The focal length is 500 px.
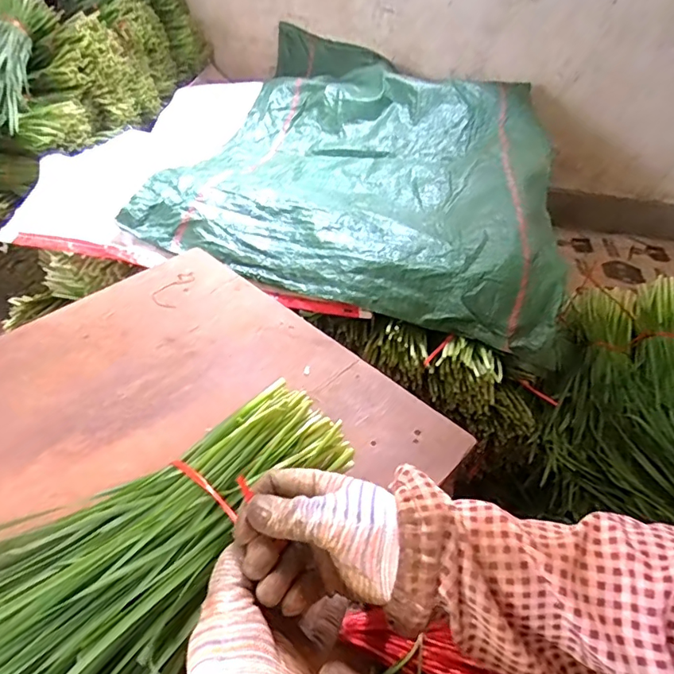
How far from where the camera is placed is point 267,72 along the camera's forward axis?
1.479 metres

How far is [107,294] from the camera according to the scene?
2.116 ft

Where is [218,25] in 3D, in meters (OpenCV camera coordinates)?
(-0.342, -0.903, 1.447)

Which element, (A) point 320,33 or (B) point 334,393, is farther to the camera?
(A) point 320,33

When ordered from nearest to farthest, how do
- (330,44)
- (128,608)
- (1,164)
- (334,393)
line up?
(128,608)
(334,393)
(1,164)
(330,44)

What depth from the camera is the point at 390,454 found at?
19.63 inches

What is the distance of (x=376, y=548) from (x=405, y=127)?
3.712 feet

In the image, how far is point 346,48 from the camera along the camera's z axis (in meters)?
1.419

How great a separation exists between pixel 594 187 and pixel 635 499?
1.496m

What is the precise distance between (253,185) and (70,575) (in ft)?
2.300

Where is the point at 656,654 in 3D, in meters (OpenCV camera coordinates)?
(0.167, 0.166, 0.261)

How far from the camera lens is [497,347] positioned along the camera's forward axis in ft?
2.587

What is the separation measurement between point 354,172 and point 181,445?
2.688 ft

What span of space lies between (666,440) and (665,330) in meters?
0.239

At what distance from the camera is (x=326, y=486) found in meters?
0.326

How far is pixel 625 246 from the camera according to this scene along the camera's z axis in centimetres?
169.8

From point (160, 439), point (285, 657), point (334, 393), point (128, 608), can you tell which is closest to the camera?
point (285, 657)

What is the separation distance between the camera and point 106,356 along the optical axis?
0.570m

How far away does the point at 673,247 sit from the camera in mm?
1731

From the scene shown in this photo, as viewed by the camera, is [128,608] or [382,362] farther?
[382,362]

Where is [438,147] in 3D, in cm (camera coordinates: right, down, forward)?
(23.6, -44.1, 116.3)

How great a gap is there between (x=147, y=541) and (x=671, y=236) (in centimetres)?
222.7

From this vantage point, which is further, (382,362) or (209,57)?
(209,57)
